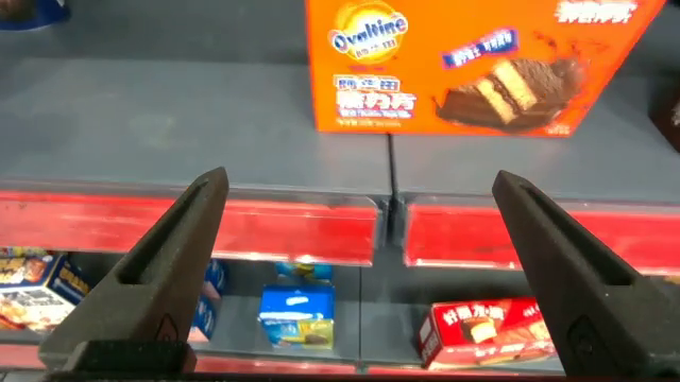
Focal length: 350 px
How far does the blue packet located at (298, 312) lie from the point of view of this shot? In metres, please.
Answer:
0.489
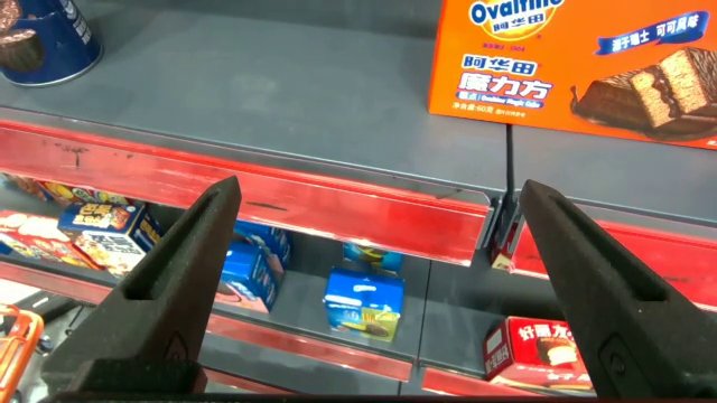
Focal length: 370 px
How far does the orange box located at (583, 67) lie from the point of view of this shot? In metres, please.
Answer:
0.204
